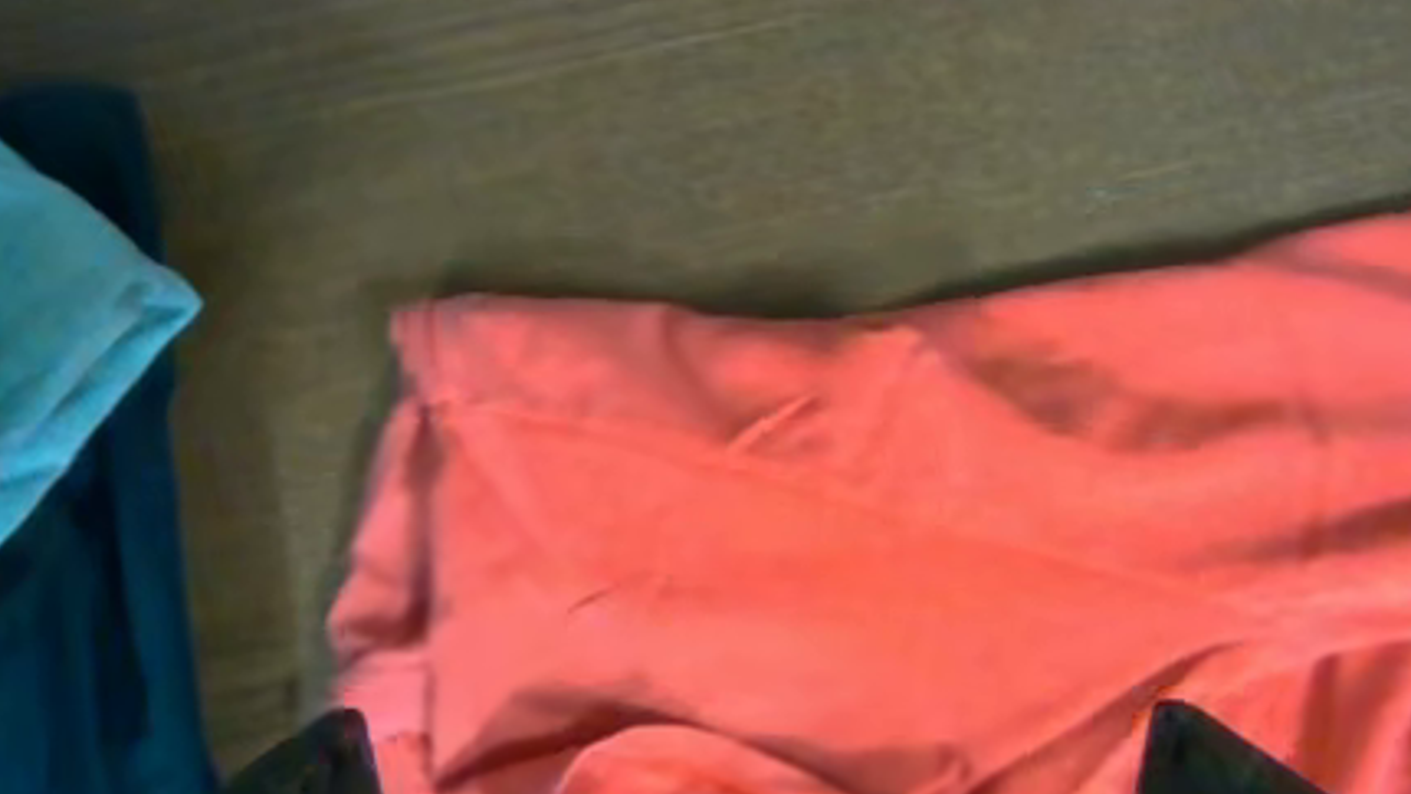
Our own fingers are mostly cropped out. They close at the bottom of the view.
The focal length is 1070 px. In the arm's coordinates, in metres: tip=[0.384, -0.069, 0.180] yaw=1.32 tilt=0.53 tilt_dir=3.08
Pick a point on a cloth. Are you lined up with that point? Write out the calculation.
Cloth: at (799, 575)
Where the gripper would land: (843, 558)
Offset right in the picture ≈ -0.011 m
Offset up in the picture ≈ -0.004 m
Picture right, in the arm's axes = (cos(yaw), sin(yaw)) = (cos(1.32), sin(1.32)) = (0.248, 0.969)
Picture up, in the arm's axes = (-sin(yaw), cos(yaw)) = (-0.969, 0.248)
Move = offset right × picture right + offset up × picture up = -0.011 × (0.248, 0.969) + (-0.004) × (-0.969, 0.248) = (0.001, -0.012) m
Target = tip + move = (0.384, -0.069) + (0.001, -0.012) = (0.385, -0.081) m
Distance to move = √(0.001² + (-0.012)²) = 0.012 m
Lined up (within 0.02 m)? 0.012 < 0.02, so yes
